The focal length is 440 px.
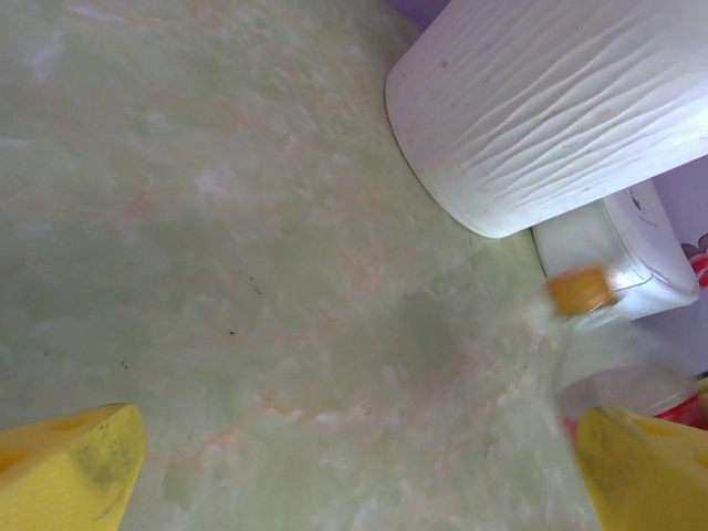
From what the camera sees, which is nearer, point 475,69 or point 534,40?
point 534,40

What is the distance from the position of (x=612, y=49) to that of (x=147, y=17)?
0.294 metres

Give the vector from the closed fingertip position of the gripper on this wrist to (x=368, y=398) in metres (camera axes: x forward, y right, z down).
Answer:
(0.170, 0.008, 0.052)

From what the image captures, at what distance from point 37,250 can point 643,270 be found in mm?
508

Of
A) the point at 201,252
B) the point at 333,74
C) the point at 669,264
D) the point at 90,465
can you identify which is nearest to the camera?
the point at 90,465

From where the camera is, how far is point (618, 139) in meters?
0.311

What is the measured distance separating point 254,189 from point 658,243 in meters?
0.501

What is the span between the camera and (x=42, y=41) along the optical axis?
21.9cm

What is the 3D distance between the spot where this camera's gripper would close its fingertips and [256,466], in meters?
0.137

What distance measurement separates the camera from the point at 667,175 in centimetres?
66.3

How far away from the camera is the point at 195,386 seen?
0.202m

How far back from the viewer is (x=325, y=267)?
0.285 m

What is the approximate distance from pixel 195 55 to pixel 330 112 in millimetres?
112

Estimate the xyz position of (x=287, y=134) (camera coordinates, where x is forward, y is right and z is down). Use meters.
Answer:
(0.311, -0.048, -0.094)

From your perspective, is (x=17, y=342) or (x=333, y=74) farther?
(x=333, y=74)

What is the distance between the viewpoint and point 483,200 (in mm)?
388

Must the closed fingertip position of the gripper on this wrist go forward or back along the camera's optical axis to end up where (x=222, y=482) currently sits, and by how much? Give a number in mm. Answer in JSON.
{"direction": "forward", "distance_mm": 98}

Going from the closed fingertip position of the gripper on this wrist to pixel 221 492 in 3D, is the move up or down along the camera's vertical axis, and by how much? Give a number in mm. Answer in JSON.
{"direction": "down", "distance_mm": 71}

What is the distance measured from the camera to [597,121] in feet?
1.000

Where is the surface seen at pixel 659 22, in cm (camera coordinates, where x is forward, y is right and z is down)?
(25.6, 18.2, -14.4)

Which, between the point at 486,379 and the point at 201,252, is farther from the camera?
the point at 486,379

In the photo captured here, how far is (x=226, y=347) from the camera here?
21.9 centimetres

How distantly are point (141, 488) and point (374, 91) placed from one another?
367 millimetres

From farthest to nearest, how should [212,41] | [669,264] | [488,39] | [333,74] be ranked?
1. [669,264]
2. [333,74]
3. [488,39]
4. [212,41]

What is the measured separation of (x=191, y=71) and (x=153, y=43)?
2.6 centimetres

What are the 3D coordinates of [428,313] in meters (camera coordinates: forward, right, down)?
(0.336, 0.058, 0.037)

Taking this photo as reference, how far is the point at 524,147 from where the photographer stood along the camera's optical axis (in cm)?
33.8
